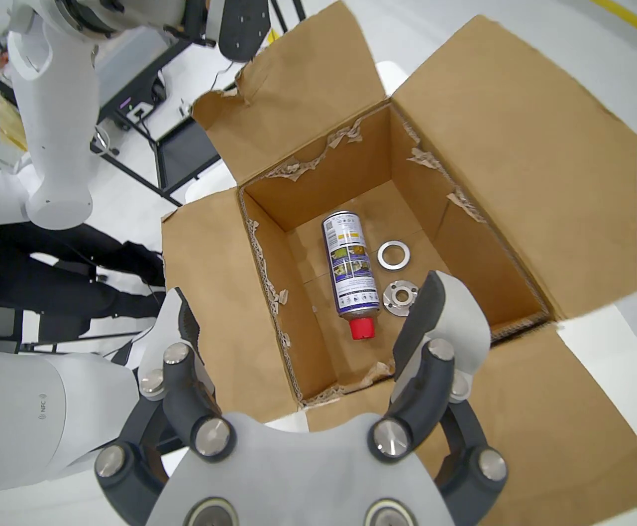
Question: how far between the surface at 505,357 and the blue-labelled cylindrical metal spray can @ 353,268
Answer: 206 millimetres.

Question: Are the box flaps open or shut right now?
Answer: Open, folded outward

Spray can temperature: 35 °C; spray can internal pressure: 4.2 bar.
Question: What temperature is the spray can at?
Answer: The spray can is at 35 °C.

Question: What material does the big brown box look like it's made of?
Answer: It looks like corrugated cardboard.

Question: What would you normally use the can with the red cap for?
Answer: It's normally used for spraying its contents onto a surface.

